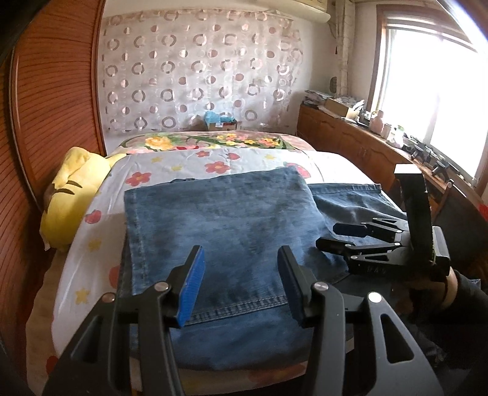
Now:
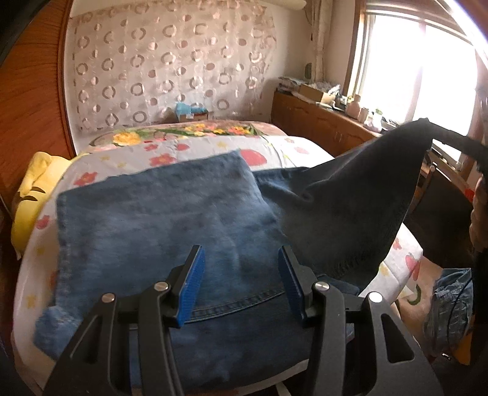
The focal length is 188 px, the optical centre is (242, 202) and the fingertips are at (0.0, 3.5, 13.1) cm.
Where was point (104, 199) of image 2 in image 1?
[180, 199]
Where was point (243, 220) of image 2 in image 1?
[308, 225]
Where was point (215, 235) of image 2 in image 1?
[289, 236]
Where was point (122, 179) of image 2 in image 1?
[198, 182]
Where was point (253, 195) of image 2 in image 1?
[312, 205]
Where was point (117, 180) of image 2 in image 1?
[193, 183]
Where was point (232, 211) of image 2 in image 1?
[300, 217]
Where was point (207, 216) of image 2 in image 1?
[280, 220]
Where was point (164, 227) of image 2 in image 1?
[242, 229]
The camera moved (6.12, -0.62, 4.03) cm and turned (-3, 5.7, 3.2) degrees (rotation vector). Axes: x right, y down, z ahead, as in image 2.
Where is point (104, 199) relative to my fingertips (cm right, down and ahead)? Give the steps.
Same point in image 1: (180, 199)
Lens distortion: too large to triangulate
Depth by eye ~ 17.6 cm
Right of the camera ~ -16.0 cm
Down from the camera ~ -0.4 cm
Offset = (right, down, depth) - fingertips = (-16.0, -0.4, 17.6) - (0.0, 3.5, 13.1) = (-16.0, -3.9, 4.5) cm
Would the fingertips close on that exact spot? no
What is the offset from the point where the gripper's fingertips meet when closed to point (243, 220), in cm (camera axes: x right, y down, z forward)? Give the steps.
Same point in image 1: (308, 225)
Lens distortion: too large to triangulate
Depth by eye ~ 20.1 cm
Right of the camera = (x - centre x) * depth / focal length = (243 - 242) * 20.1 / 188 = 0.1 cm
Down from the camera = (y - centre y) * depth / focal length = (220 - 202) * 20.1 / 188 = 1.9 cm
Offset = (right, down, depth) - fingertips = (0.1, 1.9, 20.1) - (0.0, 3.5, 13.1) = (0.1, -1.6, 7.0) cm
Would the fingertips close on that exact spot? no
